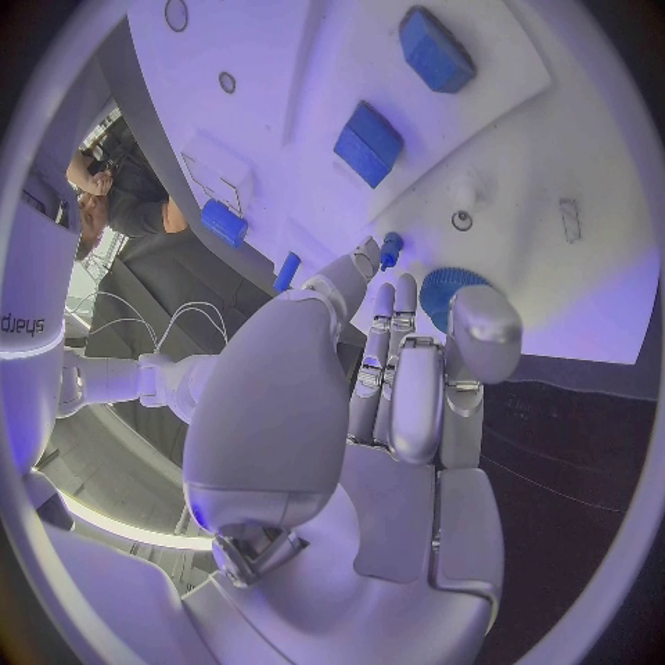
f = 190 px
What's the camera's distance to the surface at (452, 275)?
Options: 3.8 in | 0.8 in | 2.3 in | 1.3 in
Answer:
3.8 in
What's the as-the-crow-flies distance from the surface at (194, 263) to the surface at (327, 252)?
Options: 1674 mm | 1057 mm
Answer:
1674 mm
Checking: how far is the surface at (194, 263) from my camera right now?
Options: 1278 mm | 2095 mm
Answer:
1278 mm
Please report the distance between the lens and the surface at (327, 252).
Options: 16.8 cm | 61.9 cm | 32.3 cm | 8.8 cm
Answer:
16.8 cm
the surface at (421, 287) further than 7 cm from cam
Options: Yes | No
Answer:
Yes
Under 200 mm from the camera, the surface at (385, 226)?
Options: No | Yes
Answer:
Yes
